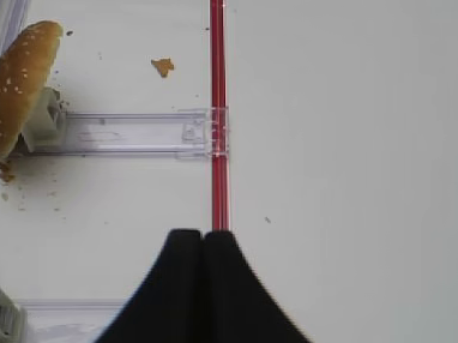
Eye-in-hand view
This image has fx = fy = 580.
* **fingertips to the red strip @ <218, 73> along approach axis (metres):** 0.32
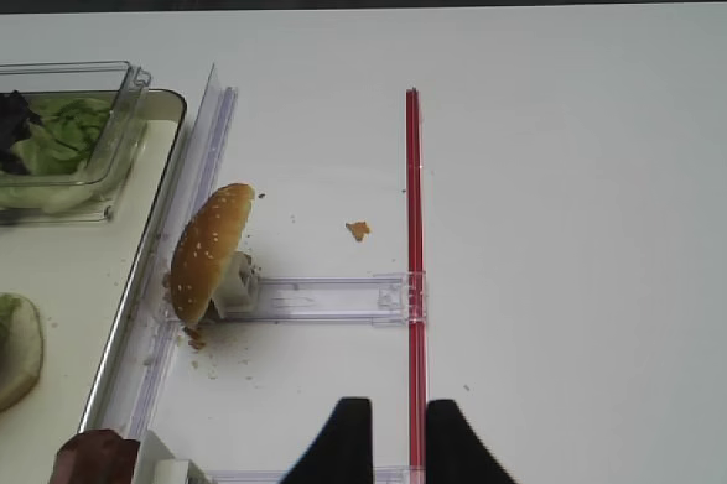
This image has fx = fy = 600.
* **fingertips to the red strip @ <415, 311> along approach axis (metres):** 0.27
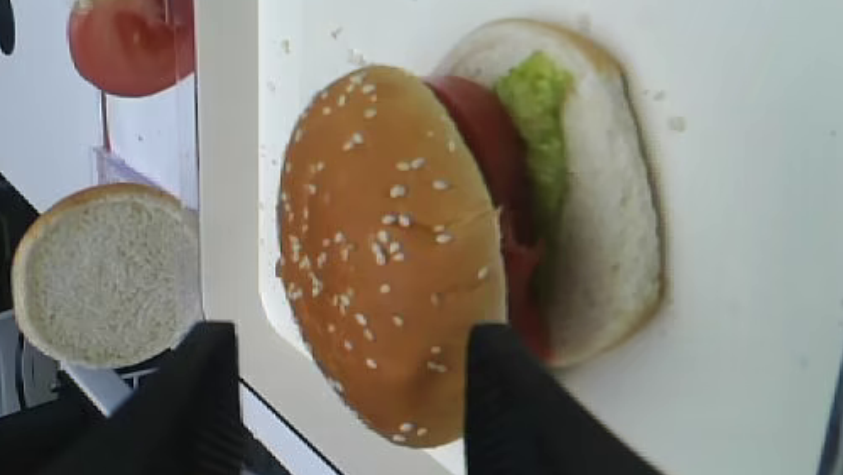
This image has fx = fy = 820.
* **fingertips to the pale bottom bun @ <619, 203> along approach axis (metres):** 0.07
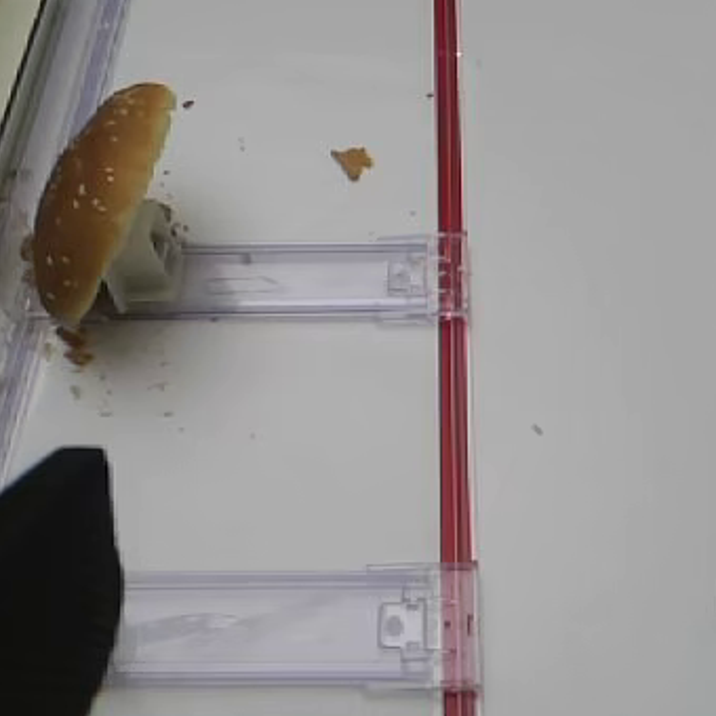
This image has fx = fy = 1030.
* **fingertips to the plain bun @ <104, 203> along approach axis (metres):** 0.22
